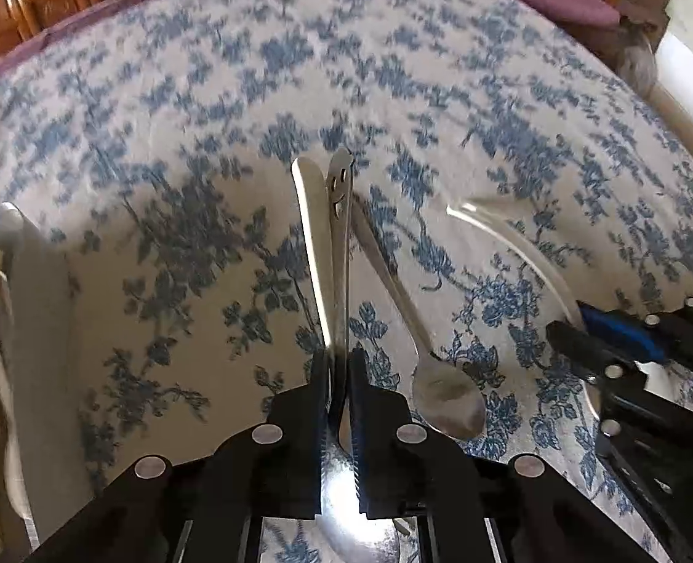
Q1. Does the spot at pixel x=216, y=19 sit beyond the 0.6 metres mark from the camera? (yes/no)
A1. no

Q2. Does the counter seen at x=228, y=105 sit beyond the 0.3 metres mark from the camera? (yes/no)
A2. no

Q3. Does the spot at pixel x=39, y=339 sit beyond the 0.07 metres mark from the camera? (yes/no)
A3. yes

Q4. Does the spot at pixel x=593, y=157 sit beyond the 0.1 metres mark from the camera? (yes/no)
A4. yes

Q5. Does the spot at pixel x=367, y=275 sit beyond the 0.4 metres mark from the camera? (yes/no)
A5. no

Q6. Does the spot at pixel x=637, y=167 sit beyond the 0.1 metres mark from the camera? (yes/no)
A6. yes

